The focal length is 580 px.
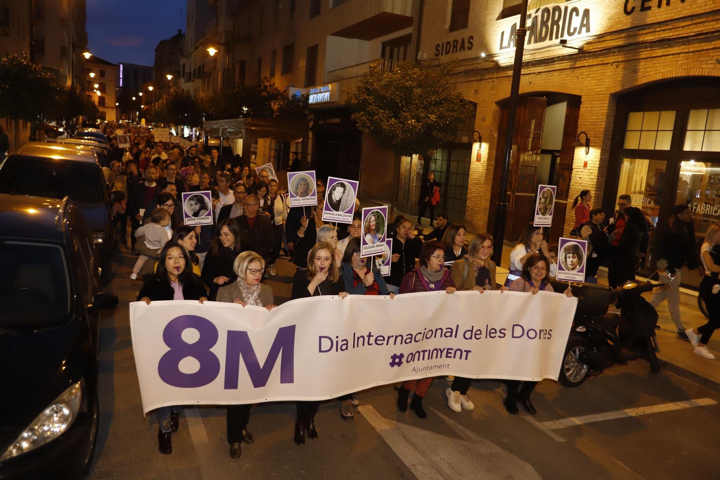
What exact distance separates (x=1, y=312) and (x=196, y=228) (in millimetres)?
4432

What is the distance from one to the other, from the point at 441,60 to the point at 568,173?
6.69 m

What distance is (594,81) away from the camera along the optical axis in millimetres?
13398

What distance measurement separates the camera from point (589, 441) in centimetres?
540

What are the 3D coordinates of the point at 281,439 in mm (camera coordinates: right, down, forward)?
(-670, 1700, 4961)

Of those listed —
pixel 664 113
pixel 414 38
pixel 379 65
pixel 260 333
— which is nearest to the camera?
pixel 260 333

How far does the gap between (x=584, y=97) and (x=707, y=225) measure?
4194 millimetres

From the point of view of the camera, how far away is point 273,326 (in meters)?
4.43

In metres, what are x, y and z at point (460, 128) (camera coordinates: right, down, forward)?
(3.32, -3.69, 19.20)

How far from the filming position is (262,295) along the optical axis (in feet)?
15.7

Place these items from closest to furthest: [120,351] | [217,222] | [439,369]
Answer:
[439,369] < [120,351] < [217,222]

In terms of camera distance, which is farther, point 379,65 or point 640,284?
point 379,65

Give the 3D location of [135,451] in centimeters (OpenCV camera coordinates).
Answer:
(-177, 166, 458)

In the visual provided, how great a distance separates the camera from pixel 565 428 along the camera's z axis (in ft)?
18.5

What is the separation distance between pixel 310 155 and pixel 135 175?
1950cm

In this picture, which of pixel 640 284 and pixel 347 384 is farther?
pixel 640 284

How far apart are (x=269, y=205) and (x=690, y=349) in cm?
750

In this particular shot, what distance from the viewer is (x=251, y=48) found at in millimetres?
43094

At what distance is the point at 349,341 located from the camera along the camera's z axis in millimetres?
4730

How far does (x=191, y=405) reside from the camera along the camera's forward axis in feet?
16.4

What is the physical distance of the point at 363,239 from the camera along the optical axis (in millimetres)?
6434

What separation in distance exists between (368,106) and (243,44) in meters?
32.3

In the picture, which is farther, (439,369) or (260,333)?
(439,369)
